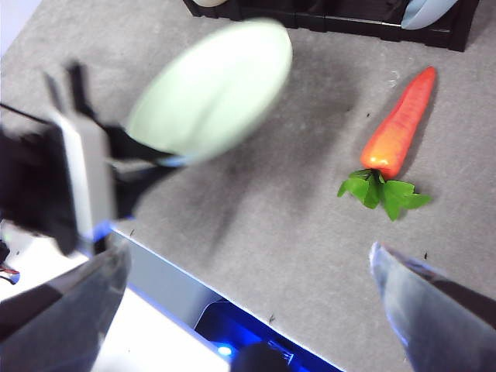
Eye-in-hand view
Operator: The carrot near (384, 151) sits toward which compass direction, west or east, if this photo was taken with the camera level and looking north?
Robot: East.
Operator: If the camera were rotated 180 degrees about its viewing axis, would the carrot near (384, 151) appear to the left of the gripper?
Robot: Yes.
